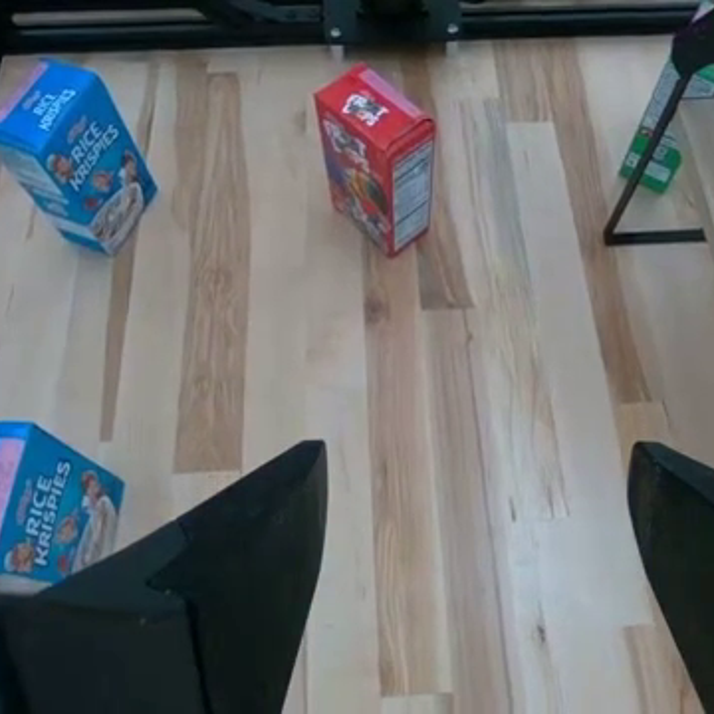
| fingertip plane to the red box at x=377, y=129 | 33.8 centimeters |
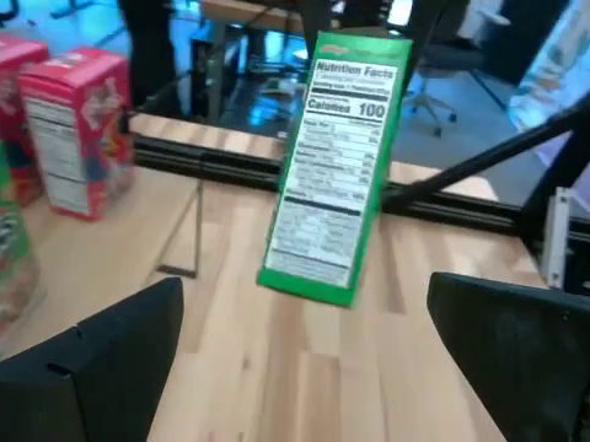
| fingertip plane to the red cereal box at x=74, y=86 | 17.9 centimeters |
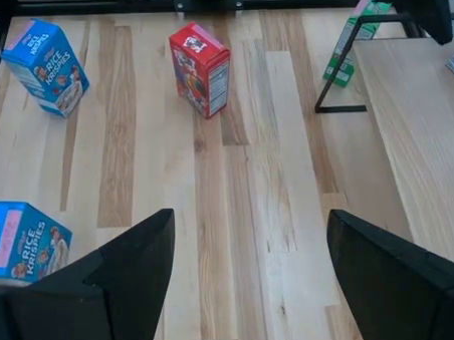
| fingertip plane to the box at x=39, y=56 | 33.7 centimeters |
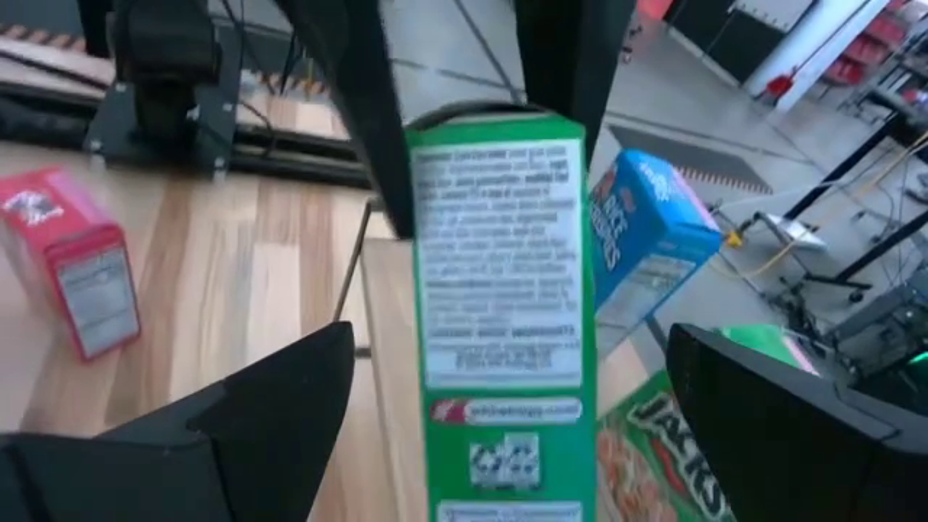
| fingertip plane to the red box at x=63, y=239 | 16.3 centimeters |
